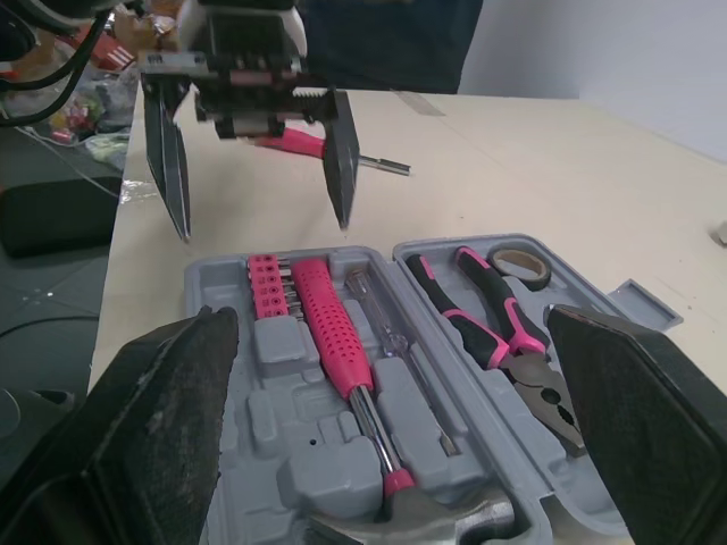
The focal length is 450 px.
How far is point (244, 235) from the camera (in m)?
0.324
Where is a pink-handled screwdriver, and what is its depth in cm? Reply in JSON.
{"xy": [344, 360], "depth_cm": 21.1}
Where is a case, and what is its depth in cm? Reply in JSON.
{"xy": [297, 457], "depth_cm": 16.9}
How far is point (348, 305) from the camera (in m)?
0.255
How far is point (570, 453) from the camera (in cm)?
19.4
